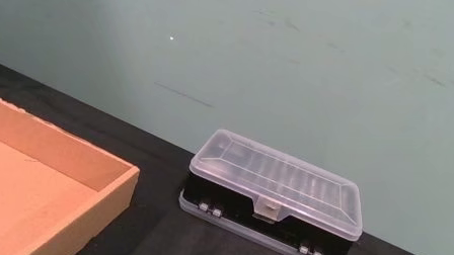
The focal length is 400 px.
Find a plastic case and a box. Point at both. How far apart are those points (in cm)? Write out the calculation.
Plastic case: at (270, 196), depth ≈ 33.0 cm
Box: at (1, 193), depth ≈ 30.1 cm
Offset across the image ≈ 20.7 cm
Depth offset = 33.0 − 30.1 = 2.9 cm
Total distance = √(offset across the image² + depth offset²) = √(20.7² + 2.9²) = 20.9 cm
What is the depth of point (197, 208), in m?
0.349
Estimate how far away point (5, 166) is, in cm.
33.0
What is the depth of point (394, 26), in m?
0.573
